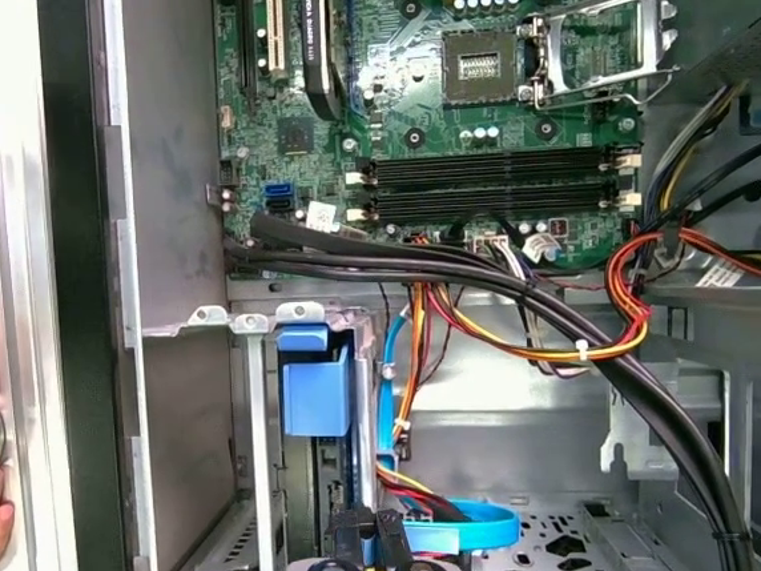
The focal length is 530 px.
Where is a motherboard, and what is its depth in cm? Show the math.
Pixel: (383, 117)
Edges: (220, 132), (640, 132)
Apparent span = 640 - 220 = 420 px
Real span ≈ 24.6 cm
Distance from the camera = focal length × real span / apparent span = 530 × 24.6 / 420 = 31.0 cm
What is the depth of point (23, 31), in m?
0.361
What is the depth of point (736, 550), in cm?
18.9
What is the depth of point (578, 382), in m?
0.325
